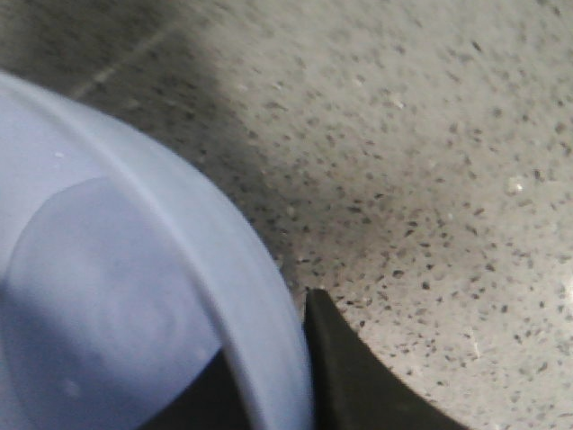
Prompt: Along the viewing direction, how far away is the point at <227, 378> (centimetres)? Answer in a sentence.
Response: The range from the camera to the point at <227, 378> is 8 cm.

Prompt: Along the viewing direction, how far away is the point at <498, 220> (centimetres)? Answer in a sentence.
Response: The range from the camera to the point at <498, 220> is 13 cm.

Prompt: Along the viewing direction, how far away is the point at <14, 287> (centimetres)? Answer in a sentence.
Response: The range from the camera to the point at <14, 287> is 15 cm.

